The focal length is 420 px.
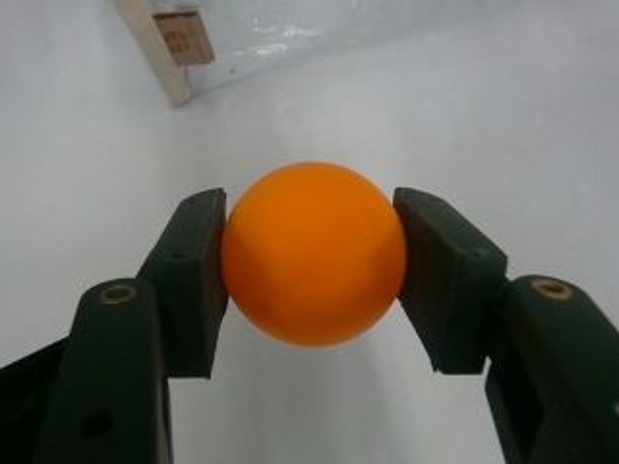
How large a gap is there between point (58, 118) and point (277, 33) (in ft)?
0.411

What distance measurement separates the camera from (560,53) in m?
0.193

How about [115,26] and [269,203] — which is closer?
[269,203]

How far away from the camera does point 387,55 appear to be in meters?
0.201

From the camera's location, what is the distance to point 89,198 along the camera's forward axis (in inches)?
8.33

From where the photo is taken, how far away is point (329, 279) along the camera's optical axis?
3.45 inches

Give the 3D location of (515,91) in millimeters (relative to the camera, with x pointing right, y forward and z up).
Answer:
(91, 194, 63)

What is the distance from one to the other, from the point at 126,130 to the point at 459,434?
8.43 inches

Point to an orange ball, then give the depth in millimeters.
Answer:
(312,254), 88 millimeters

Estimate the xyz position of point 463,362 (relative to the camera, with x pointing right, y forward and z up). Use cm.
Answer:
(3.0, 8.4, -2.5)

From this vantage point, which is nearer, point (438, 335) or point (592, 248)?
point (438, 335)

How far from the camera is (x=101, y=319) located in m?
0.065

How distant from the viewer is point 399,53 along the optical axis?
200 mm

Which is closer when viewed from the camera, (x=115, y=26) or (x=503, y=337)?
(x=503, y=337)

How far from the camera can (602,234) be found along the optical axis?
18.6 cm

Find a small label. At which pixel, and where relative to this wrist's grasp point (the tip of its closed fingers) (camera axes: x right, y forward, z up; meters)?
[182, 39], offset (-0.052, 0.052, 0.084)

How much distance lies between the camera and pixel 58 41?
22.0cm

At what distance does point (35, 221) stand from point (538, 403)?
0.236m

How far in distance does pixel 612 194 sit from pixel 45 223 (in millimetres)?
270
